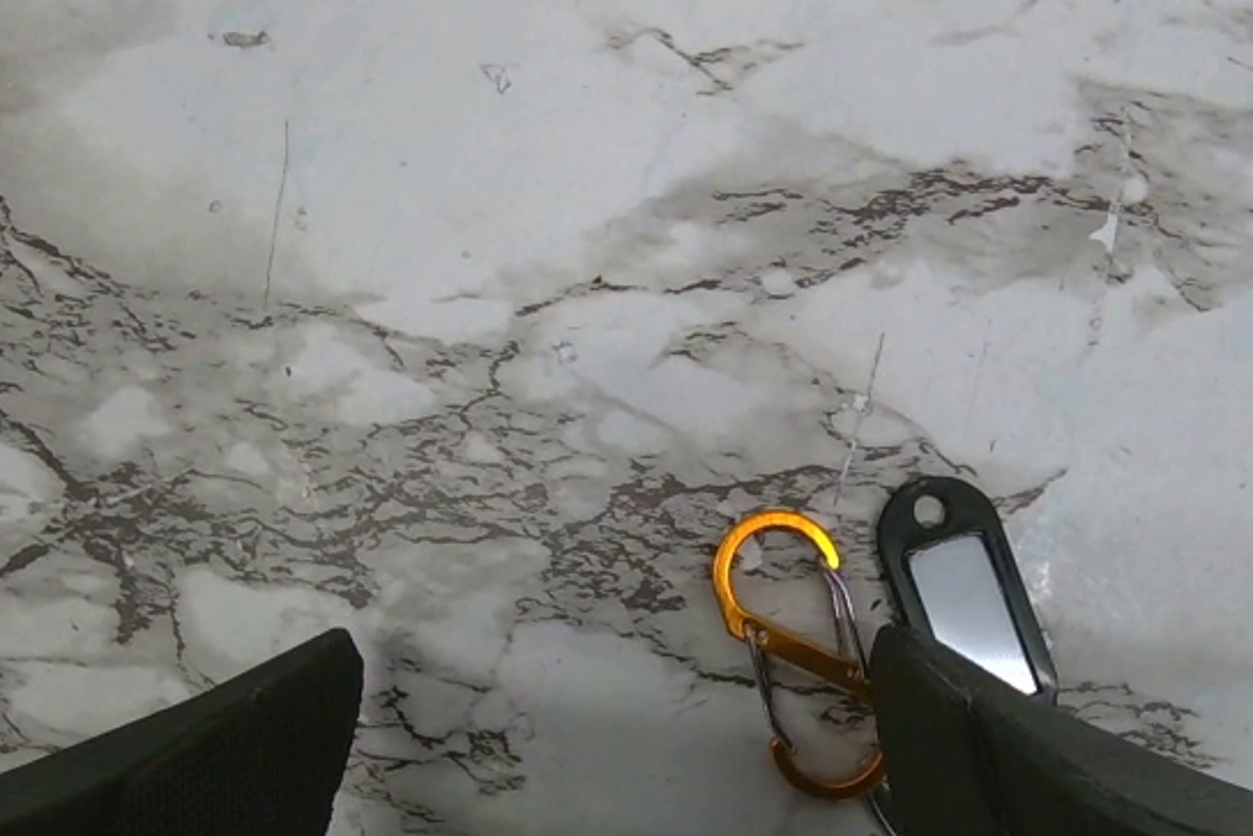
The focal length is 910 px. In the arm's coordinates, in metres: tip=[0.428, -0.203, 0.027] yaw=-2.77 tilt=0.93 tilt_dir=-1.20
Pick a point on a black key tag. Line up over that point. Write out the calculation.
Black key tag: pixel (945, 553)
Going straight down, the gripper lands at: (618, 645)
Error right in the picture ≈ 0.058 m
Error up in the picture ≈ 0.016 m
Picture right, in the arm's axes = (cos(yaw), sin(yaw)) = (cos(-2.77), sin(-2.77)) = (-0.932, -0.363)
Picture up, in the arm's axes = (-sin(yaw), cos(yaw)) = (0.363, -0.932)
Move = error right × picture right + error up × picture up = 0.058 × (-0.932, -0.363) + 0.016 × (0.363, -0.932) = (-0.048, -0.036) m
Target = tip + move = (0.428, -0.203) + (-0.048, -0.036) = (0.380, -0.239) m
Length of the move = √((-0.048)² + (-0.036)²) = 0.060 m
Already lined up (within 0.02 m)? 0.060 ≥ 0.02, so no
